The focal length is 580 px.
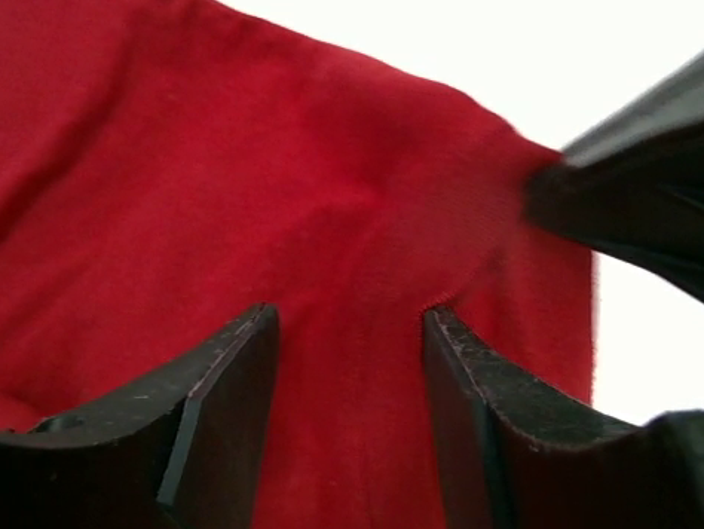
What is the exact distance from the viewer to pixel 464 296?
0.180m

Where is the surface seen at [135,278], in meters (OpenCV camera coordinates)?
(-0.072, 0.005, 0.195)

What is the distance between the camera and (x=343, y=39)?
0.670 feet

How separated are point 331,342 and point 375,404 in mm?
23

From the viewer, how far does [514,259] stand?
0.178m

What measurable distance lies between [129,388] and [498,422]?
56 mm

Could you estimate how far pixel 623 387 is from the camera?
7.72 inches

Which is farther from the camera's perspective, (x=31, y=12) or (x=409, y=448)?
(x=31, y=12)

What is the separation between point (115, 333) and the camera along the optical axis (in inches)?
7.64

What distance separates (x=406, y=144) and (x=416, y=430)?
0.282ft

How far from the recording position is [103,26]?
0.203 meters

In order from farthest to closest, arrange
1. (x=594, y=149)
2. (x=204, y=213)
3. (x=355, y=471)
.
(x=204, y=213)
(x=355, y=471)
(x=594, y=149)

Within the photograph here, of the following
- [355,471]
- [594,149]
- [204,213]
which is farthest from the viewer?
[204,213]

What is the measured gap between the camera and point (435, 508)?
175 mm

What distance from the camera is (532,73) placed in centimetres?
20.3

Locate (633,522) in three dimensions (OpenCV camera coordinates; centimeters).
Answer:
(2.0, 1.8, 4.0)

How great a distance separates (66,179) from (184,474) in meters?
0.152

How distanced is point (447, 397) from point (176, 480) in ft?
0.170

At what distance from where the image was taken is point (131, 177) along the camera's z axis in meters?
0.200

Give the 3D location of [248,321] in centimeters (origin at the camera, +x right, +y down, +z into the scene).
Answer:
(-2.2, 1.2, 12.8)

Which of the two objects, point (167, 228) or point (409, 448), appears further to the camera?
point (167, 228)

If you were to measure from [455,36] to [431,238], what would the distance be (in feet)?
0.258
